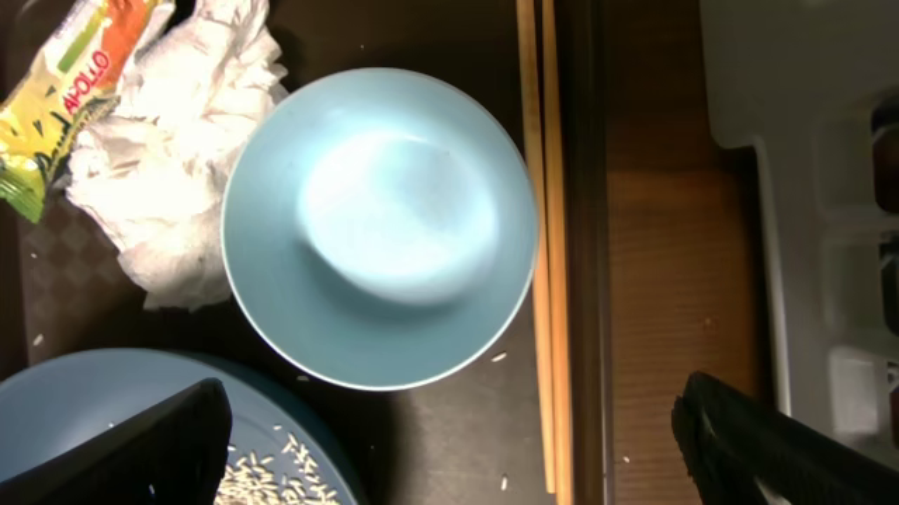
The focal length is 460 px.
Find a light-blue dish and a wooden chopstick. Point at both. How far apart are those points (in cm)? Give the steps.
Light-blue dish: at (379, 222), depth ≈ 21.5 cm
Wooden chopstick: at (548, 342), depth ≈ 21.4 cm
Difference in the image plane ≈ 9.7 cm
Depth difference = 21.5 − 21.4 = 0.1 cm
Straight-line distance = √(difference in the image plane² + depth difference²) = √(9.7² + 0.1²) = 9.7 cm
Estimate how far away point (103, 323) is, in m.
0.226
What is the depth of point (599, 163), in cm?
21.1
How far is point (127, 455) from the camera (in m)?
0.066
